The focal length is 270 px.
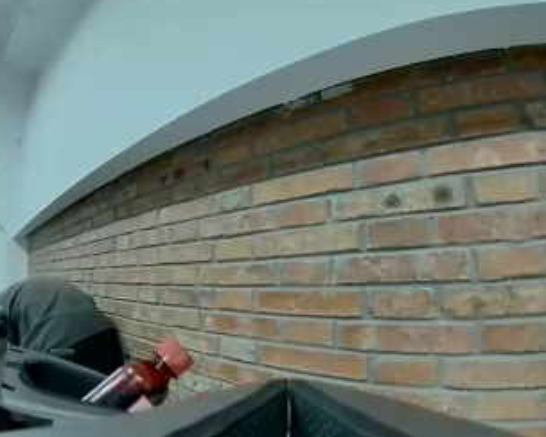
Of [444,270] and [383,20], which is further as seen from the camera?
[444,270]

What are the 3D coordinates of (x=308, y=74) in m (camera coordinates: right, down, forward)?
(0.056, -0.244, 0.431)

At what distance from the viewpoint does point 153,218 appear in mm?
798

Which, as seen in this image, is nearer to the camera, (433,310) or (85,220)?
(433,310)

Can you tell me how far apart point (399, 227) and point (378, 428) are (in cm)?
40.0

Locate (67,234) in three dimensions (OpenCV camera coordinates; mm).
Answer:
(-1107, 72, 1285)

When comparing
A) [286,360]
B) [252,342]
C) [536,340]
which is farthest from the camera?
[252,342]

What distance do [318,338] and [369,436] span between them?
445 millimetres

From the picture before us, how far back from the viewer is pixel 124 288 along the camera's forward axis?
86.0 cm

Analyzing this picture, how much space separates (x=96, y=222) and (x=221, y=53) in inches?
36.19

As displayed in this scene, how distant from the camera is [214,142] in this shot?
2.238 feet

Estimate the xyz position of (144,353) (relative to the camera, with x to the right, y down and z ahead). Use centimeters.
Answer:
(-41.5, 42.1, 76.8)

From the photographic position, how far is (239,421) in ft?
0.233

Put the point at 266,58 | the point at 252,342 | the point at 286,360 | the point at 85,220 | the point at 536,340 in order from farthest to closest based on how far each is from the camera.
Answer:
1. the point at 85,220
2. the point at 252,342
3. the point at 286,360
4. the point at 266,58
5. the point at 536,340

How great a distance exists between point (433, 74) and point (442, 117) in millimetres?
87

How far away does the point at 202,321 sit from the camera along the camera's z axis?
0.636m

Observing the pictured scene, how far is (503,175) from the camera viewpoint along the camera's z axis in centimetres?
33.1

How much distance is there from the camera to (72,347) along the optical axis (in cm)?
65.8

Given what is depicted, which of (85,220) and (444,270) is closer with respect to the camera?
(444,270)

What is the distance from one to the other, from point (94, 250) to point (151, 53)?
31.97 inches

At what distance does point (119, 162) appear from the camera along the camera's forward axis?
0.765m

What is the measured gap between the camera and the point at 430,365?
0.354 m

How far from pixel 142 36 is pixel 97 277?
2.931 ft
